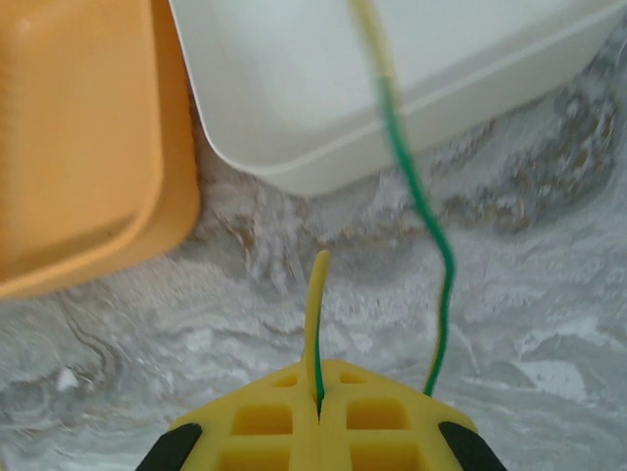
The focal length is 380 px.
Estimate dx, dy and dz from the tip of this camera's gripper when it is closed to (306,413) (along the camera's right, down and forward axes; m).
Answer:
(-0.003, -0.004, -0.026)

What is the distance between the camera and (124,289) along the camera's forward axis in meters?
0.321

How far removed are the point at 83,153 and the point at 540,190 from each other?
388 millimetres

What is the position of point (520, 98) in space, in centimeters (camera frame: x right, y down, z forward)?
(12.7, -8.4, 23.3)

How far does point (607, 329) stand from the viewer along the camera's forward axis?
0.209 meters

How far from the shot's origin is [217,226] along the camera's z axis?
0.999 ft

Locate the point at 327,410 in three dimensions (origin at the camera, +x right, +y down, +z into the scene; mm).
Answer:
(2, 31, 68)

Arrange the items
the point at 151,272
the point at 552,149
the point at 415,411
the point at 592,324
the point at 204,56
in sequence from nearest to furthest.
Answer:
1. the point at 415,411
2. the point at 592,324
3. the point at 552,149
4. the point at 204,56
5. the point at 151,272

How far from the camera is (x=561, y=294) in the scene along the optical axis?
0.720ft

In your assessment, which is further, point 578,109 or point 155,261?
point 155,261

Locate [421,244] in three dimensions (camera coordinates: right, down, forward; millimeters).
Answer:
(70, 6, 251)

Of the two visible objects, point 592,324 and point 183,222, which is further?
point 183,222

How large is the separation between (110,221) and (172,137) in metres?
0.122

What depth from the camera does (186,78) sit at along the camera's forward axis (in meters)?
0.317

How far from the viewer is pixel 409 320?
0.799 feet

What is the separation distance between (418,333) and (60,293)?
31.3cm

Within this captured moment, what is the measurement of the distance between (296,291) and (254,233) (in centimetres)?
5.7

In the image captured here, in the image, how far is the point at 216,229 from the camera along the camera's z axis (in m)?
0.305

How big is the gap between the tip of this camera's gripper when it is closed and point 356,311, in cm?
16.5

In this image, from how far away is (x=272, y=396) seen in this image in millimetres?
73

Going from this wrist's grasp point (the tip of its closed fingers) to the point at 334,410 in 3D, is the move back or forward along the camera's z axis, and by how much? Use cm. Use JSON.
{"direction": "back", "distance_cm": 2.5}

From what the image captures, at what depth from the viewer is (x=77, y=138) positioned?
0.372m

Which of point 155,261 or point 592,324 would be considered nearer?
point 592,324

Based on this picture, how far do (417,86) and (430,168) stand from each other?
62mm

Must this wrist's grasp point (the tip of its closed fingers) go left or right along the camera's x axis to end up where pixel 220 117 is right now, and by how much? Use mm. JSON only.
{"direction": "left", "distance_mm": 62}

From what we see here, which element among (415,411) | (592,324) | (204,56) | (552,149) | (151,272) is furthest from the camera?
(151,272)

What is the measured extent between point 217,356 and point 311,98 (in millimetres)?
208
